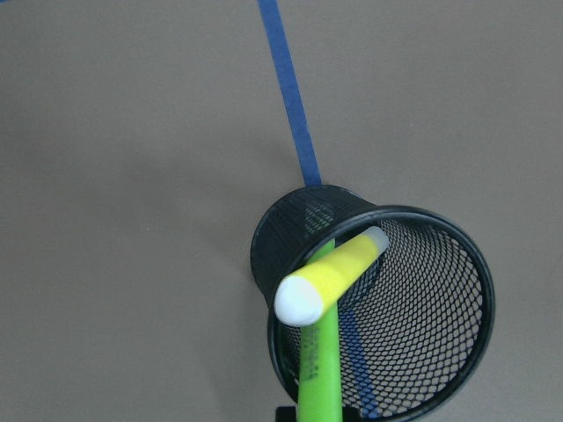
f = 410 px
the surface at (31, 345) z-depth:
22.3 cm
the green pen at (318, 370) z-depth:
13.4 cm
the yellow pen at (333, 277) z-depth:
13.5 cm
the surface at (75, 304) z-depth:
22.4 cm
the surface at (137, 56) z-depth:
20.7 cm
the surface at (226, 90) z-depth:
21.8 cm
